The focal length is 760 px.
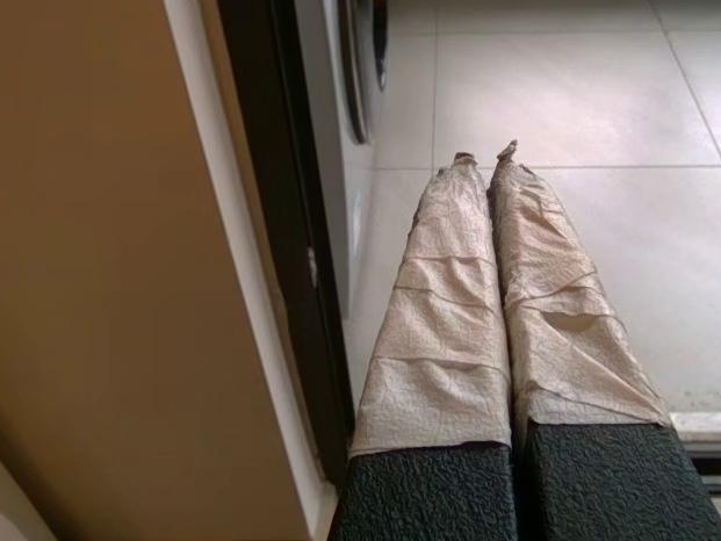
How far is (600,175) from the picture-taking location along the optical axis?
1.53 m

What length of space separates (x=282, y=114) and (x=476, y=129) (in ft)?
3.72

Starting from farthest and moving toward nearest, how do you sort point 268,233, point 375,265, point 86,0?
point 375,265
point 268,233
point 86,0

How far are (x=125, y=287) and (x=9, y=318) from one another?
0.433ft

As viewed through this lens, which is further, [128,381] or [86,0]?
[128,381]

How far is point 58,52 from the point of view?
1.674 feet

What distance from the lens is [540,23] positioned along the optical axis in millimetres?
1999

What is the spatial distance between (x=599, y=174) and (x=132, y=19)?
48.39 inches

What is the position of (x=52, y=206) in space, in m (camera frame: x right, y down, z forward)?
(-0.240, -0.051, 0.611)

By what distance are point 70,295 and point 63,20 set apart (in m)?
0.27

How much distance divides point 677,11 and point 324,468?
1.65 meters

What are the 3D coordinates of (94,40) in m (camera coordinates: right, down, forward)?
(-0.173, -0.151, 0.501)

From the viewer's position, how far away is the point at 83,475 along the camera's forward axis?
90.6 centimetres

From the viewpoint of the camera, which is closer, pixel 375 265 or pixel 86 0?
pixel 86 0

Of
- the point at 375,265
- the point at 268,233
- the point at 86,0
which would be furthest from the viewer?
the point at 375,265

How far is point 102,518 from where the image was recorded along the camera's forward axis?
97.6 cm

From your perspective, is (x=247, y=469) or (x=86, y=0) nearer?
(x=86, y=0)

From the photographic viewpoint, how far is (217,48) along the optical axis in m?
0.59

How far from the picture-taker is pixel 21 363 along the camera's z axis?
0.76 meters

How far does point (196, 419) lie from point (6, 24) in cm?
43.4

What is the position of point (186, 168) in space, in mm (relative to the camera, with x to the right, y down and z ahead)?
(-128, -76, 568)

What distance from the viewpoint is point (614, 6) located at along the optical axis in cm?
203.3

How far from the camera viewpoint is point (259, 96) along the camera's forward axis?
0.62 meters
